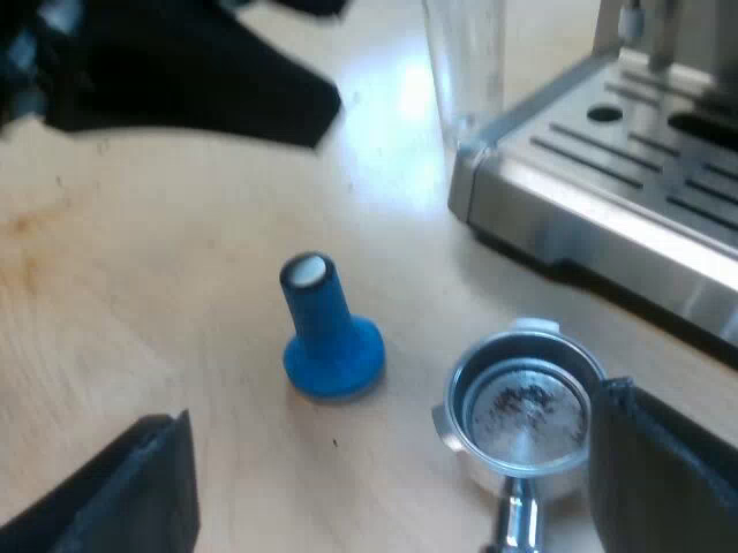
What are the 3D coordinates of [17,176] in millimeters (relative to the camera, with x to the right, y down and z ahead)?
(-269, -84, 529)

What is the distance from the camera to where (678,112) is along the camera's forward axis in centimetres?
36.8

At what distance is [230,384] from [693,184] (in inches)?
9.63

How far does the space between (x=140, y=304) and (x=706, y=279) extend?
0.980 ft

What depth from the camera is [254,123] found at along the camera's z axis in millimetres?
202

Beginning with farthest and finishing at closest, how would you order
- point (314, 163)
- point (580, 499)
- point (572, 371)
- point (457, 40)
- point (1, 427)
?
point (314, 163), point (457, 40), point (1, 427), point (580, 499), point (572, 371)

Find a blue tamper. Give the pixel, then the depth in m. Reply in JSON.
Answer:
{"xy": [329, 333], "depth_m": 0.323}

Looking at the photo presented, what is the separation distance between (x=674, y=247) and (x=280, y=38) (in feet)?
1.428

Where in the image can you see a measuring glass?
[467, 69]

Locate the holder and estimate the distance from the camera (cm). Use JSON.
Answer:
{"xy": [525, 415], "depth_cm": 26.8}

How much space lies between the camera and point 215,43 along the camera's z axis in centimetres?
18.4

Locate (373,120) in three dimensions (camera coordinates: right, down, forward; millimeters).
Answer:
(-5, -122, 511)

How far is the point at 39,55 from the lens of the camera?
174mm

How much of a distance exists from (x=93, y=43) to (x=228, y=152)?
33.7cm

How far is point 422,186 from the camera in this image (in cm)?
44.9

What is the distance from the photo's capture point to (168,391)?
363mm

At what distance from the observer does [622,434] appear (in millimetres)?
99

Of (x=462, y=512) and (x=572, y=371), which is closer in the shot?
(x=572, y=371)

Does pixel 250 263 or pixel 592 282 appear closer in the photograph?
pixel 592 282

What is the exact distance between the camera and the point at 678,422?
9.2 centimetres

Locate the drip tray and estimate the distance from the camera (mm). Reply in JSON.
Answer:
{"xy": [624, 186], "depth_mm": 334}

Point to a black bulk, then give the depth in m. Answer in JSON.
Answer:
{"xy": [173, 69], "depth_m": 0.186}
